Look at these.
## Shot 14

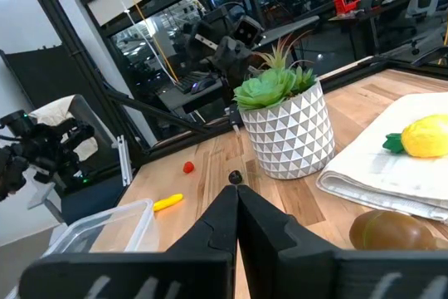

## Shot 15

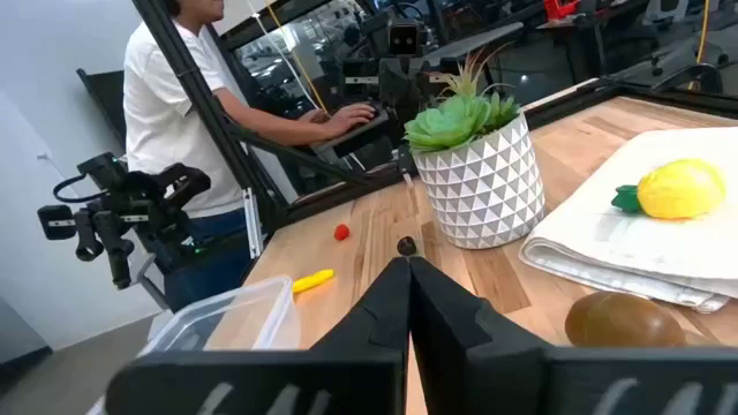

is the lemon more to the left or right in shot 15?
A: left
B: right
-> B
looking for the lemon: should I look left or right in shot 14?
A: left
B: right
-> B
